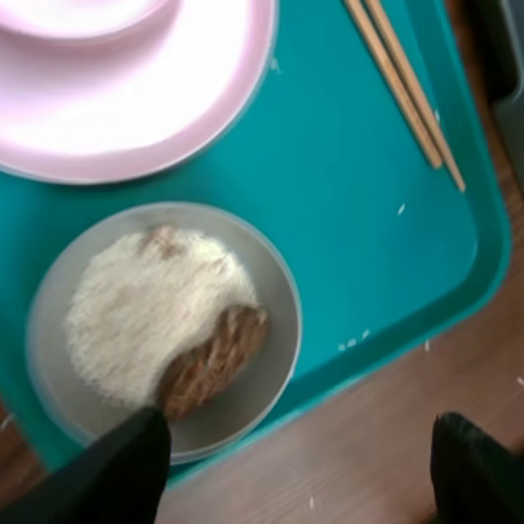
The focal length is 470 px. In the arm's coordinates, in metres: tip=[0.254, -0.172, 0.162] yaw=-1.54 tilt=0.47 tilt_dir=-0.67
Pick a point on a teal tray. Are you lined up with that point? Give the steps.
Teal tray: at (316, 168)
Where the gripper would land: (203, 296)
Offset right in the image ≈ 0.068 m
Offset up in the image ≈ 0.071 m
Image right, in the arm's axes = (cos(yaw), sin(yaw)) = (cos(-1.54), sin(-1.54)) = (0.031, -1.000)
Image up, in the arm's axes = (-sin(yaw), cos(yaw)) = (1.000, 0.031)
Move = offset right × image right + offset up × image up = 0.068 × (0.031, -1.000) + 0.071 × (1.000, 0.031) = (0.073, -0.066) m
Target = tip + move = (0.254, -0.172) + (0.073, -0.066) = (0.327, -0.238) m
Distance to move = √(0.073² + (-0.066)²) = 0.098 m
Lined up (within 0.02 m)? 0.098 ≥ 0.02, so no
